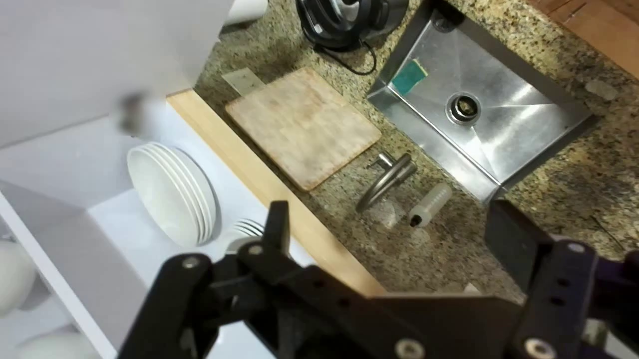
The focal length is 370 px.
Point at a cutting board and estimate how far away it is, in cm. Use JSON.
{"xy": [302, 127], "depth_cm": 114.1}
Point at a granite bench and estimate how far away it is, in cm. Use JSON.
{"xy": [574, 169], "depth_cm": 90.6}
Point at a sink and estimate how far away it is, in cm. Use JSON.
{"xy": [499, 134], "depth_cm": 114.3}
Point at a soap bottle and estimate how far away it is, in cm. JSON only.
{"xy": [432, 203], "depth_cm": 108.8}
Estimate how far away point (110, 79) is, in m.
0.547
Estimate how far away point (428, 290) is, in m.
1.019
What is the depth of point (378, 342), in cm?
7.0
